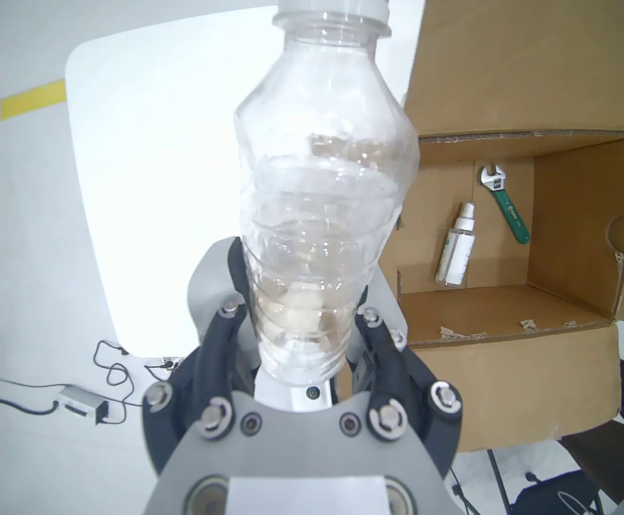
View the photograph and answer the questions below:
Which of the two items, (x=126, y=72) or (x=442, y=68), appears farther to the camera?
(x=126, y=72)

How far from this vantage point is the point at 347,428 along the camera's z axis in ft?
0.191

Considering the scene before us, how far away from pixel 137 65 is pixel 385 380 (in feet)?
1.755

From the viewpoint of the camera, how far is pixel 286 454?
51 millimetres

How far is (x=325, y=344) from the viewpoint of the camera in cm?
11.2

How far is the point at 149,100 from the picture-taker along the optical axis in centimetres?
36.1

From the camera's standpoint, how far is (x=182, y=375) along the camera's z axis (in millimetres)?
76

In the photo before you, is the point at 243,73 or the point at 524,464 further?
the point at 524,464

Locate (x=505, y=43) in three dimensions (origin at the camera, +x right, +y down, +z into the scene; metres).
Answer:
(0.141, -0.151, 0.143)

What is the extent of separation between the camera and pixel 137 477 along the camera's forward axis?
1.381 metres

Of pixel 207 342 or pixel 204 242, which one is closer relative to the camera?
pixel 207 342

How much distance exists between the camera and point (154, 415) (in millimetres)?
64

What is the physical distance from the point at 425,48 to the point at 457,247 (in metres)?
0.281

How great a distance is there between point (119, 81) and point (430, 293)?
2.079 ft

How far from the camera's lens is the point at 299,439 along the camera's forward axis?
54 millimetres

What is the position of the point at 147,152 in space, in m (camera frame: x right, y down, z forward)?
(-0.263, -0.182, 0.382)

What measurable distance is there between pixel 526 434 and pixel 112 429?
1.960m

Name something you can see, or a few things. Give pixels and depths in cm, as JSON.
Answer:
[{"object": "spray bottle", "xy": [457, 244], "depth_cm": 34.7}, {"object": "small power adapter", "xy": [80, 405], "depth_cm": 120.0}]
